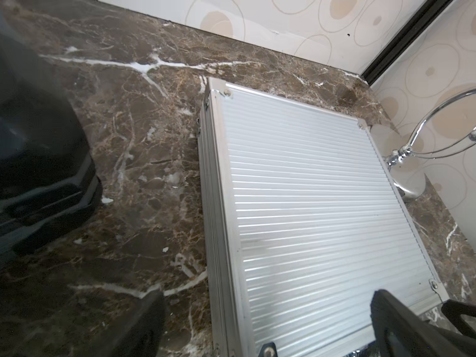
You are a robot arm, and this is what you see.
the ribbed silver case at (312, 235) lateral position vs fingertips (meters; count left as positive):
-0.03
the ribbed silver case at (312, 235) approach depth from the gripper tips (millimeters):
60
